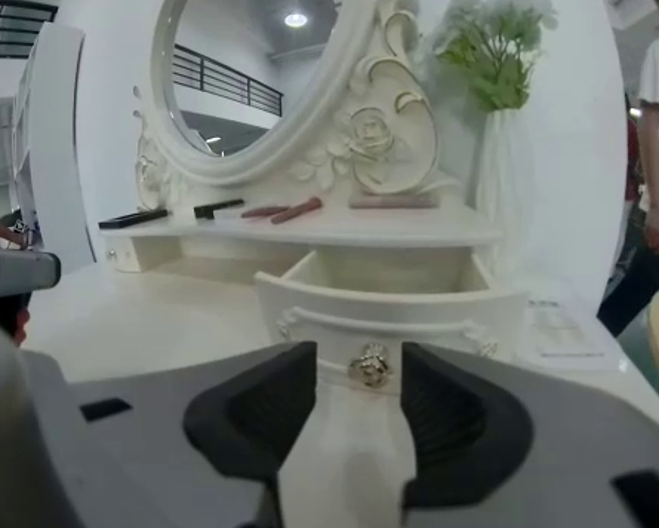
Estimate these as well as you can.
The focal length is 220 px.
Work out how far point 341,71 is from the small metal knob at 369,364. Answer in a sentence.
It's about 12.4in.
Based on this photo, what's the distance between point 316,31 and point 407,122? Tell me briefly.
Roughly 206.6in.
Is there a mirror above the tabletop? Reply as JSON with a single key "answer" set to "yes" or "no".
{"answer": "yes"}
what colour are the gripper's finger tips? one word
Black
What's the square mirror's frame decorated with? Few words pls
Mirror is oval; carved flowers and scrolls
